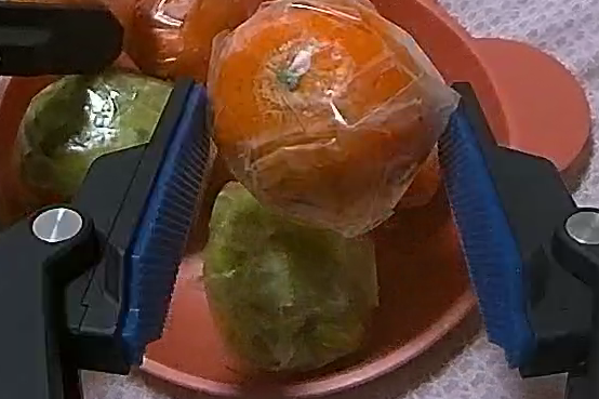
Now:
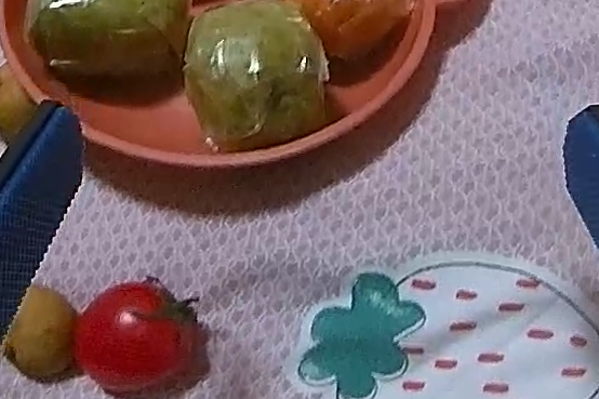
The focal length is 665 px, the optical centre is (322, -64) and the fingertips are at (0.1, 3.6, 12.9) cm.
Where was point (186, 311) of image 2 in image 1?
out of view
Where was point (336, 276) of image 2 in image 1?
out of view
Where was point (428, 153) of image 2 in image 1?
[497, 374]
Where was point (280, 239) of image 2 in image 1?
out of view
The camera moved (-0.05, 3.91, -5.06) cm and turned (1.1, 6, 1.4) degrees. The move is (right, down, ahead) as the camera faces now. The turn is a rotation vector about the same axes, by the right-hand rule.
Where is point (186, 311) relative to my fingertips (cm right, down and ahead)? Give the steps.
Same point in image 1: out of view, so can't triangulate
Depth by eye ≈ 15.0 cm
Right of the camera ≈ -3.5 cm
Down from the camera ≈ 9.7 cm
From the fingertips = (right, down, depth) − fingertips = (-3.5, 9.7, 15.0) − (0.1, 3.6, 12.9) = (-3.6, 6.1, 2.1) cm
Between the fingers? no
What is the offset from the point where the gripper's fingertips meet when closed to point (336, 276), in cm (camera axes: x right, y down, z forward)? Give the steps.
Same point in image 1: out of view, so can't triangulate
Depth by eye ≈ 15.4 cm
Right of the camera ≈ 0.4 cm
Down from the camera ≈ 8.7 cm
From the fingertips = (right, down, depth) − fingertips = (0.4, 8.7, 15.4) − (0.1, 3.6, 12.9) = (0.3, 5.1, 2.5) cm
Between the fingers? no
